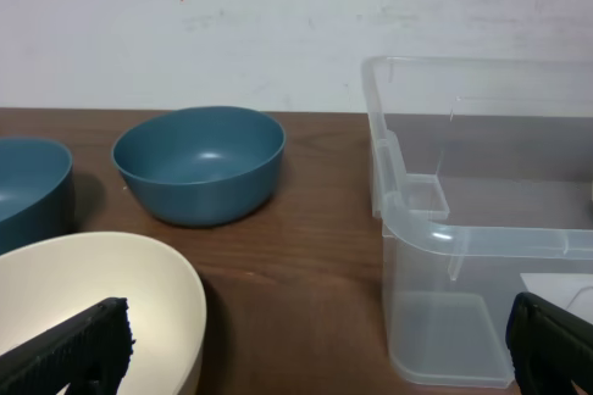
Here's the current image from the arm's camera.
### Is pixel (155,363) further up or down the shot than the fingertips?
Down.

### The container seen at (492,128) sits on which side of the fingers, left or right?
Right.

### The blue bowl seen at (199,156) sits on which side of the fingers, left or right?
Left.

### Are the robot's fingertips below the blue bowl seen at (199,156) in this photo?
Yes.

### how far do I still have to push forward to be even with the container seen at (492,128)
Approx. 317 millimeters.

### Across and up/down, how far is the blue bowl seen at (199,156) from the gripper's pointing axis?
Left: 133 millimeters, down: 113 millimeters.

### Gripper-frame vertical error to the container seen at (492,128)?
Down: 63 millimeters.

